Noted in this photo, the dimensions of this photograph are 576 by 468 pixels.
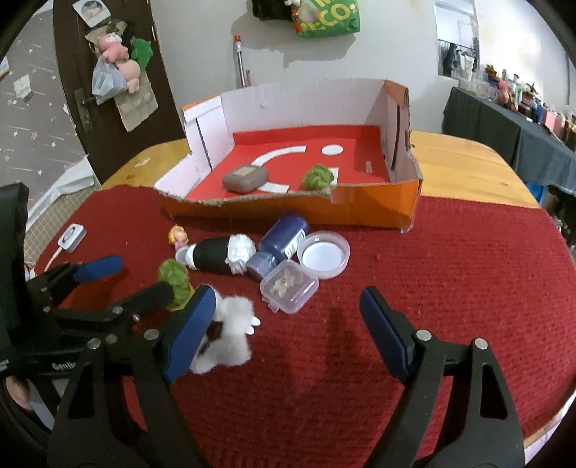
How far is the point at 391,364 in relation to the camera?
0.222 feet

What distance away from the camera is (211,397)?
10.6 cm

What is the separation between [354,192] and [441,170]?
21.0cm

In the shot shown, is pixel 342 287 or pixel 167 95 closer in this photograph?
pixel 342 287

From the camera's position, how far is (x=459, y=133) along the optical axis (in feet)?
2.662

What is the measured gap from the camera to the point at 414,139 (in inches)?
13.42

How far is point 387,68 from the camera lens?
2.864 ft

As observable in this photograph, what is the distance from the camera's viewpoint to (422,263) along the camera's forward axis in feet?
0.512

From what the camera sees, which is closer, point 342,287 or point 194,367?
point 194,367

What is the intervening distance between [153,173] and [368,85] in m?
0.434

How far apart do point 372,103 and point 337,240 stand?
23.8 centimetres

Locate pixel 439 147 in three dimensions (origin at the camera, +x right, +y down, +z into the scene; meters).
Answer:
(0.276, -0.150, 0.312)

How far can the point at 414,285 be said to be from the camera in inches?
5.67

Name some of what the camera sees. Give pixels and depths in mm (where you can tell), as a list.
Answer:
- small clear box [288, 286]
- white fluffy star [234, 331]: 127 mm
- round clear lid [324, 254]

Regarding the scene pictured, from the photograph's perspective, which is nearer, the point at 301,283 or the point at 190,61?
the point at 301,283

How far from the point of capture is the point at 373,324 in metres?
0.091

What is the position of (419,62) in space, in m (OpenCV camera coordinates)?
(0.717, -0.906, 0.780)

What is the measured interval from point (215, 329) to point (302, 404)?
0.255 feet
